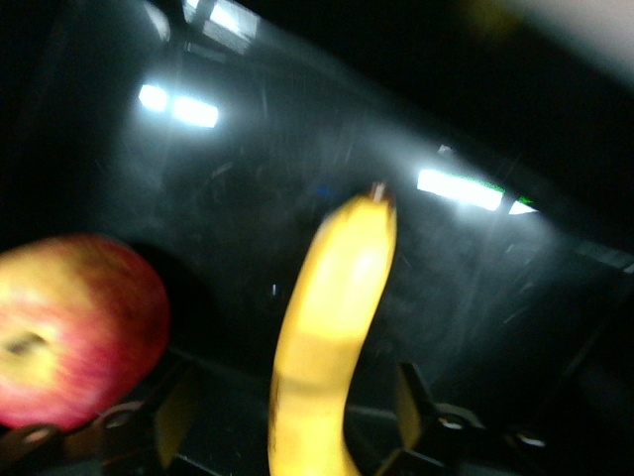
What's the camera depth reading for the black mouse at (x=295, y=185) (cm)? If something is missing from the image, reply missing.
missing

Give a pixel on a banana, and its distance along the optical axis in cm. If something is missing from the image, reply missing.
(x=331, y=326), 14.8 cm

